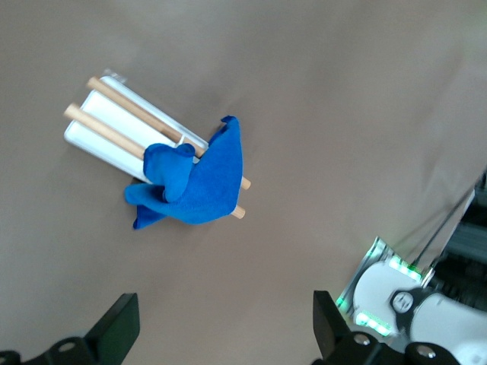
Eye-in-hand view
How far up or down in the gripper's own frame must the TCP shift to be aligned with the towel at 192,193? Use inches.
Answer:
Up 1.4 inches
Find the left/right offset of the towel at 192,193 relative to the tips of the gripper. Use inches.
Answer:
Left 2.2 inches
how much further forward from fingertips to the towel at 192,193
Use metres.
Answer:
0.200 metres
